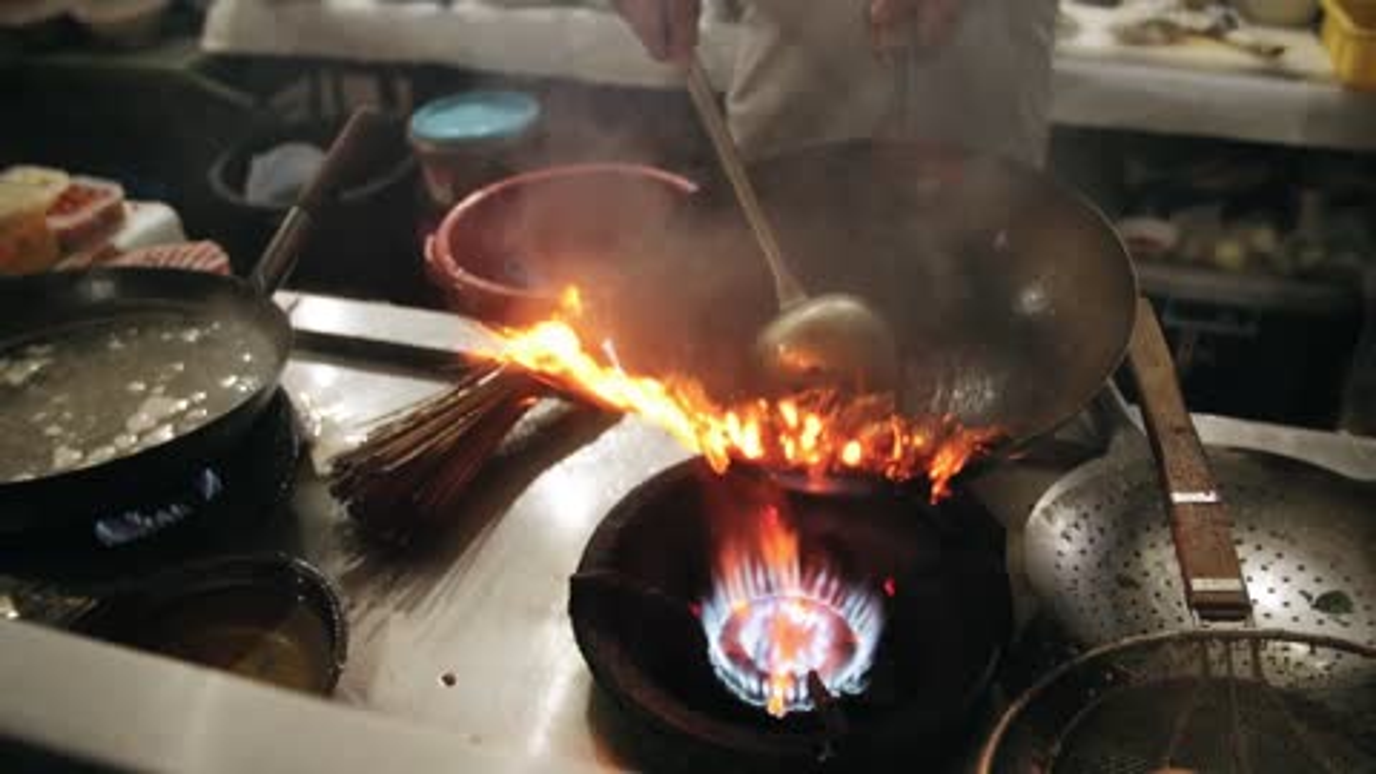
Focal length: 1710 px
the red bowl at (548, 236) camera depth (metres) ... 1.81
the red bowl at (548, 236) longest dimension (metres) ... 0.29
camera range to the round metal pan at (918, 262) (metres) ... 1.37
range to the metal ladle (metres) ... 1.30
